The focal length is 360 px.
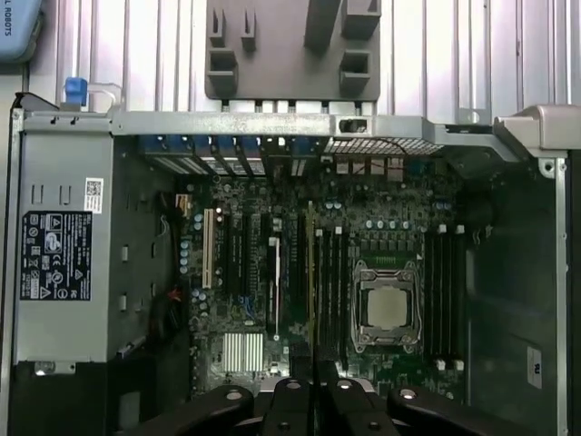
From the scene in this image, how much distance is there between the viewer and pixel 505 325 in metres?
0.335

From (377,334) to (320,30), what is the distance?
342mm

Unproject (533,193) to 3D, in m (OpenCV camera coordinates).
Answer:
(0.200, -0.024, 0.292)

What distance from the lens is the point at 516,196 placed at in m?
0.320

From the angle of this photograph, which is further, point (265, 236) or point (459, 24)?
point (459, 24)

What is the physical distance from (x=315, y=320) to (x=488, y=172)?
230 millimetres

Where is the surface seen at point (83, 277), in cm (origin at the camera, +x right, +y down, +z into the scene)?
(-14.9, 3.9, 25.6)

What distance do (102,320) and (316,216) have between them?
0.235 metres

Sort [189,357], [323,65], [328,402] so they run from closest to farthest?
[328,402]
[189,357]
[323,65]

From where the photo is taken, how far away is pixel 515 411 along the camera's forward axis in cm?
31.7

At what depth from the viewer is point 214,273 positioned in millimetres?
398

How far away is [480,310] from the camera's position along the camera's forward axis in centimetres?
37.8

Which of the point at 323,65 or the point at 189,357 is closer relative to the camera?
the point at 189,357

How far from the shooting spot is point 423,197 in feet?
1.343

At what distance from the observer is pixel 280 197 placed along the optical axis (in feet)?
1.336

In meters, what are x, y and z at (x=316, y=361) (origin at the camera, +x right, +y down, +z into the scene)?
(0.010, 0.055, 0.142)

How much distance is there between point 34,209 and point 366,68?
1.115 ft

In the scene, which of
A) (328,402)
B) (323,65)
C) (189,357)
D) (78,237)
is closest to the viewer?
(328,402)

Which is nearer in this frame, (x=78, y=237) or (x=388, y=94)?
(x=78, y=237)

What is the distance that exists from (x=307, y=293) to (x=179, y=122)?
0.766 feet

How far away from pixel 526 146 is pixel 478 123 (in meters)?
0.187

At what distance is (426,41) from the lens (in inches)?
17.11

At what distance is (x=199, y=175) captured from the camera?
1.328 ft
